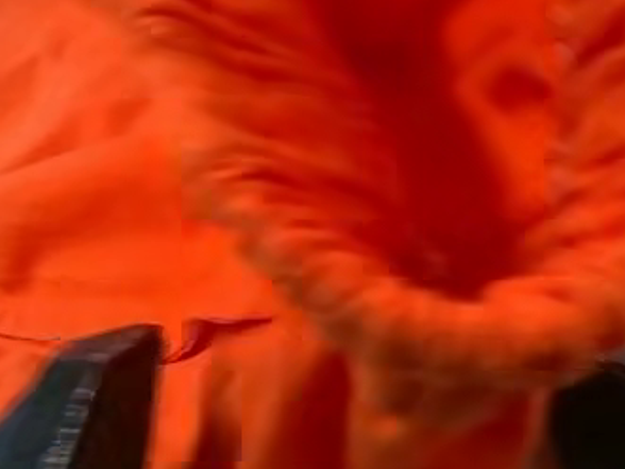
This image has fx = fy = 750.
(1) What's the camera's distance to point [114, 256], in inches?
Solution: 5.9 in
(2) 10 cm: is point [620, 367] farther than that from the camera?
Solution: no
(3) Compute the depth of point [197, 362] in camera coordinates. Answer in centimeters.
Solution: 11.3 cm
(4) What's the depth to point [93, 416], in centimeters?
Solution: 7.0 cm
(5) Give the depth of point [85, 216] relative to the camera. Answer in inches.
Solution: 6.1 in
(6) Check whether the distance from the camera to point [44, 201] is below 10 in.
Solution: yes
